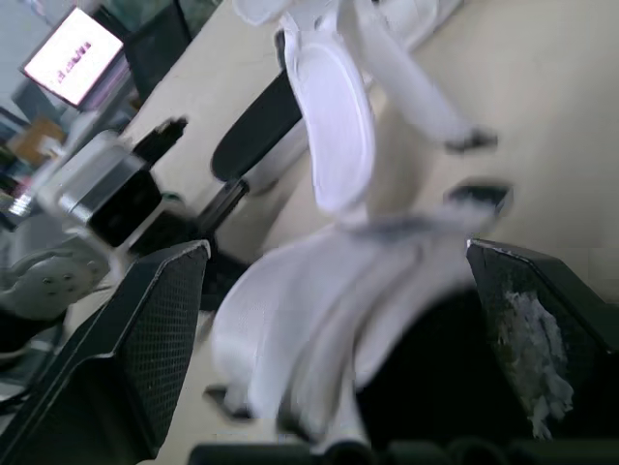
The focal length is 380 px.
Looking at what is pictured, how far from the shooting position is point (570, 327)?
0.206ft

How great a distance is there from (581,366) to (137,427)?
7.5 cm

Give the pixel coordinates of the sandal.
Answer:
(330,310)

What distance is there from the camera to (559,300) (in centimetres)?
6.5

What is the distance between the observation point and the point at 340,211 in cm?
15.5

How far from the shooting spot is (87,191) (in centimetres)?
17.4

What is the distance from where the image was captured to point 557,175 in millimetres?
159

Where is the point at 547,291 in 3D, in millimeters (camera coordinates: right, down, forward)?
(44, 11, 68)

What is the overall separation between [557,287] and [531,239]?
0.094 metres

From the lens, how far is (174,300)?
0.079 m

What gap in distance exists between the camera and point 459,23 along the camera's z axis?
0.257 m

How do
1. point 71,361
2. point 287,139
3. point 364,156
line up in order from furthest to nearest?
point 287,139, point 364,156, point 71,361

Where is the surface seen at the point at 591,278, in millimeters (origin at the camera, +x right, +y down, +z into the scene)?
(100, 16, 131)

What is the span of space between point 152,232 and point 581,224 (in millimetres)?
207

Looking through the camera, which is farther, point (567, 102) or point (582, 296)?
point (567, 102)

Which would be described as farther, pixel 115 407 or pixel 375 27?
pixel 375 27

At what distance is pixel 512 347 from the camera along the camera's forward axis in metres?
0.080
